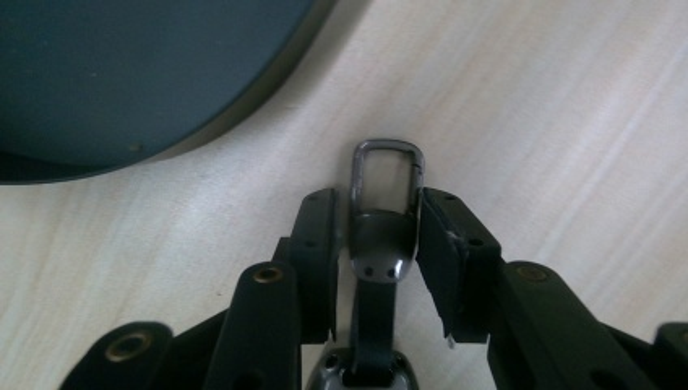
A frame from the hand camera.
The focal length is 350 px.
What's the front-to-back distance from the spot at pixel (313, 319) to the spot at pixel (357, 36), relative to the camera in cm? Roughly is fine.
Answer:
Along the optical axis, the spot at pixel (357, 36) is offset behind the spot at pixel (313, 319) by 3 cm.
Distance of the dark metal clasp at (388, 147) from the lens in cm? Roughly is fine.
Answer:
From the viewpoint of this photo, the dark metal clasp at (388, 147) is 11 cm away.
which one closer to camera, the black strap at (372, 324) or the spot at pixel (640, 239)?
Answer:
Comparing the black strap at (372, 324) with the spot at pixel (640, 239), the nearer to the camera is the black strap at (372, 324).
